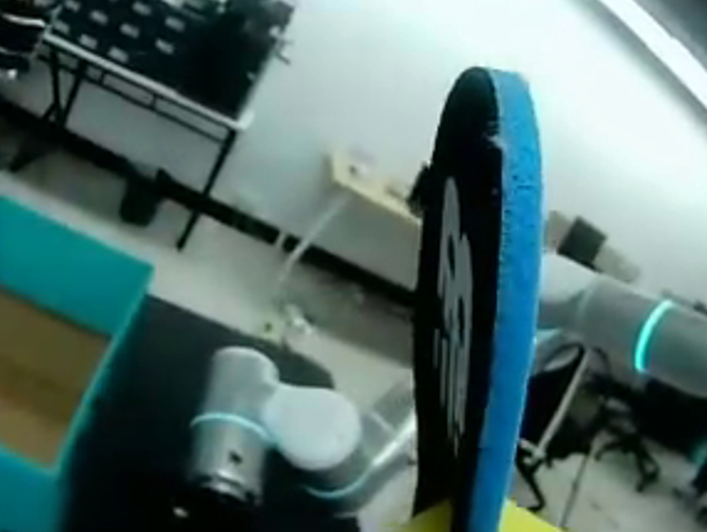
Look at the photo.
1. How far is the surface at [557, 77] from where the picture was taken?
Options: 1.71 m | 3.04 m | 9.61 m | 5.41 m
3.04 m
2. Need depth of the surface at [243, 280] from the camera.
Options: 2.85 m | 1.12 m | 1.79 m | 4.55 m
2.85 m
3. In this picture, how far from the camera is the surface at [228, 266]?
Options: 1.36 m | 2.92 m | 0.63 m
2.92 m
4. So how far away from us is the surface at [221, 144] in this picture?
Options: 3.08 m | 1.52 m
3.08 m
5. Has the surface at [428, 85] got more than 1.3 m of space between it and the camera?
Options: Yes | No
Yes
6. how far is it the surface at [60, 360] to the surface at [428, 85]
Options: 2.79 m | 5.88 m
2.79 m
7. Which lies at the greater depth: the surface at [60, 360] or the surface at [221, 95]?
Options: the surface at [60, 360] | the surface at [221, 95]
the surface at [221, 95]
